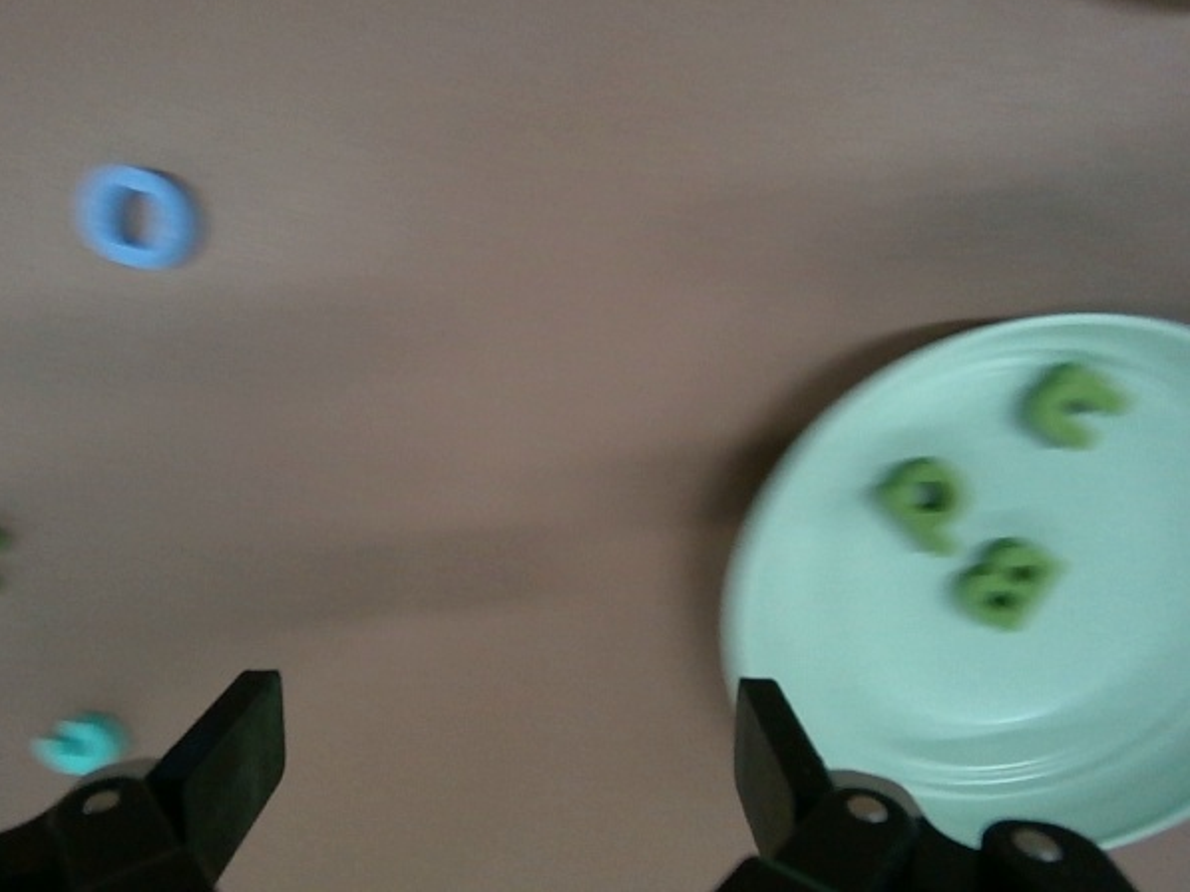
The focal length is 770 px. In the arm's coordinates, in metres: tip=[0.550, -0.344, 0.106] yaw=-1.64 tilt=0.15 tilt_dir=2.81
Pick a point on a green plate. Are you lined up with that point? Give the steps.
Green plate: at (1055, 721)
Where the gripper would land: (542, 525)
Error right in the picture ≈ 0.186 m
Error up in the picture ≈ -0.075 m
Picture right, in the arm's axes = (cos(yaw), sin(yaw)) = (cos(-1.64), sin(-1.64)) = (-0.069, -0.998)
Picture up, in the arm's axes = (-sin(yaw), cos(yaw)) = (0.998, -0.069)
Move = error right × picture right + error up × picture up = 0.186 × (-0.069, -0.998) + (-0.075) × (0.998, -0.069) = (-0.088, -0.180) m
Goal = tip + move = (0.550, -0.344) + (-0.088, -0.180) = (0.462, -0.524) m
Distance to move = √((-0.088)² + (-0.180)²) = 0.200 m
Lined up (within 0.02 m)? 0.200 ≥ 0.02, so no
